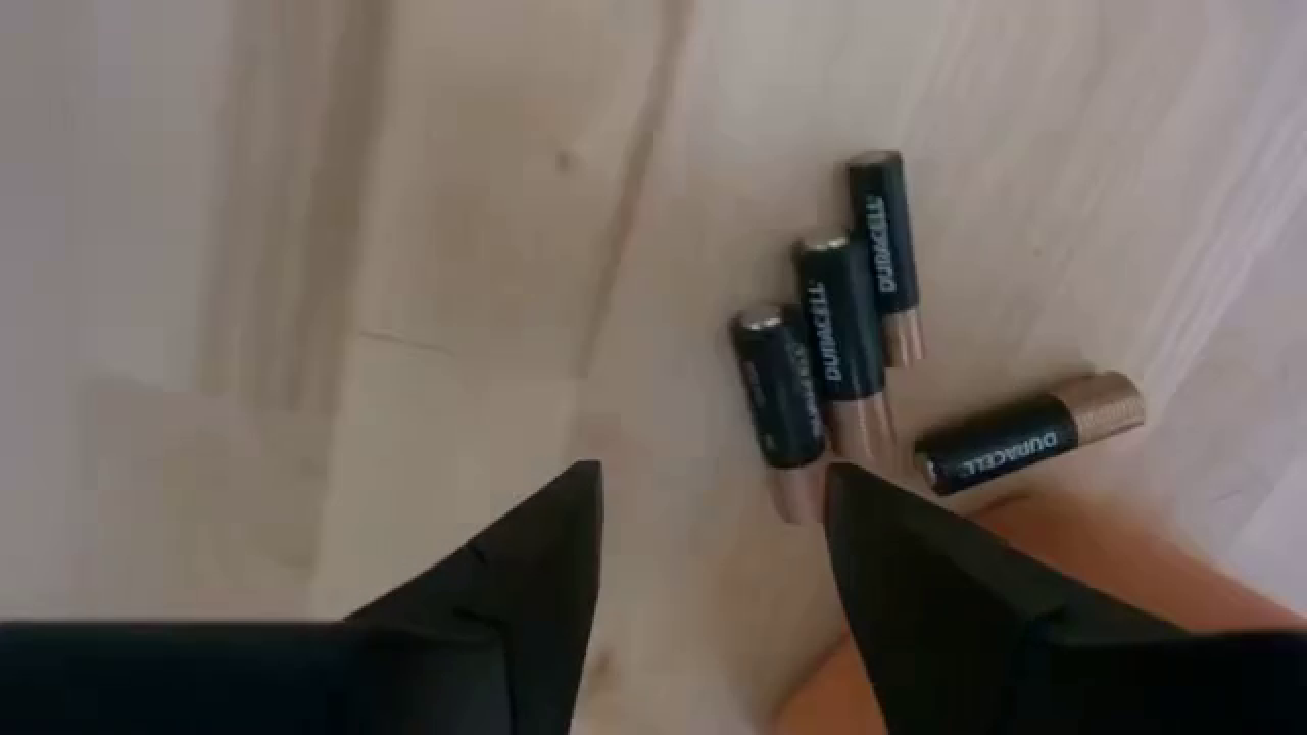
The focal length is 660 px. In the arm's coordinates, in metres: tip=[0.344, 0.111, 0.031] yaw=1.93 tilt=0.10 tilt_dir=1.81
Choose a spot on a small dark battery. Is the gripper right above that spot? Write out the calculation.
Small dark battery: pixel (772, 360)
Where the gripper would land: (688, 392)
Gap right in the image ≈ 0.016 m
Gap up in the image ≈ 0.010 m
Image right, in the arm's axes = (cos(yaw), sin(yaw)) = (cos(1.93), sin(1.93)) = (-0.352, 0.936)
Image up, in the arm's axes = (-sin(yaw), cos(yaw)) = (-0.936, -0.352)
Move = gap right × image right + gap up × image up = 0.016 × (-0.352, 0.936) + 0.010 × (-0.936, -0.352) = (-0.015, 0.011) m
Goal = tip + move = (0.344, 0.111) + (-0.015, 0.011) = (0.329, 0.122) m
Length of the move = √((-0.015)² + 0.011²) = 0.019 m
Lined up (within 0.02 m)? 0.019 < 0.02, so yes
